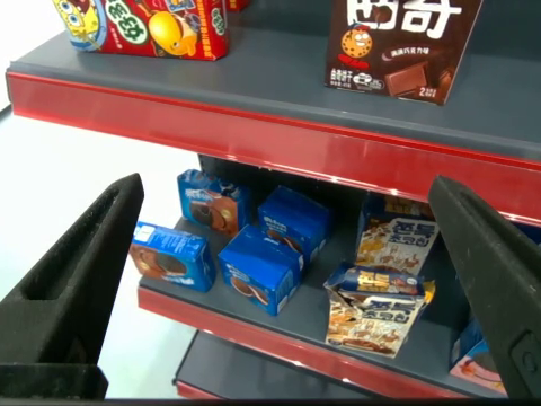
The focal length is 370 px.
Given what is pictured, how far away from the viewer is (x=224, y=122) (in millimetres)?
278

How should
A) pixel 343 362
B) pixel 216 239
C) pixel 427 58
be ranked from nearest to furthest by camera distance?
pixel 427 58
pixel 343 362
pixel 216 239

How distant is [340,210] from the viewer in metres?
0.68

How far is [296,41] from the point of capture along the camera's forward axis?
33.7cm

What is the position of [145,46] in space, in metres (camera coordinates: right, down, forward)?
(-0.108, -0.136, 0.319)

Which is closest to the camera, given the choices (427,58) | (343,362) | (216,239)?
(427,58)

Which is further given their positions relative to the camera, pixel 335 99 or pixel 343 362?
pixel 343 362

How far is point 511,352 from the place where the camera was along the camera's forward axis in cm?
8.8

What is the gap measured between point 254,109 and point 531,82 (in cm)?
20.6

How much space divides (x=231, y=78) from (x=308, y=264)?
383 millimetres

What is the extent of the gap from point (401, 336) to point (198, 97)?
39.1 cm

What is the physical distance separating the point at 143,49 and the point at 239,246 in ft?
1.05

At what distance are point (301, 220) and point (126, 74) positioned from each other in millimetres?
363

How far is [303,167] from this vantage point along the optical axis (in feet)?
0.89

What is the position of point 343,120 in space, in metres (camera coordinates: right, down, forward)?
(0.050, -0.057, 0.257)

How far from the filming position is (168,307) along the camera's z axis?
0.60 m

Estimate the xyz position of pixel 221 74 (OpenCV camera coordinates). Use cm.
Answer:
(-4.0, -10.4, 30.1)

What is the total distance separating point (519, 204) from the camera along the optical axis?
23.5 cm

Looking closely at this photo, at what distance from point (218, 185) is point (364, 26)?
434mm

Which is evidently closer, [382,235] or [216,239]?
[382,235]

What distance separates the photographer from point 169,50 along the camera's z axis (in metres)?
0.32

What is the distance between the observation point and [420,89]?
0.26 m

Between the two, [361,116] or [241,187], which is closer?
[361,116]
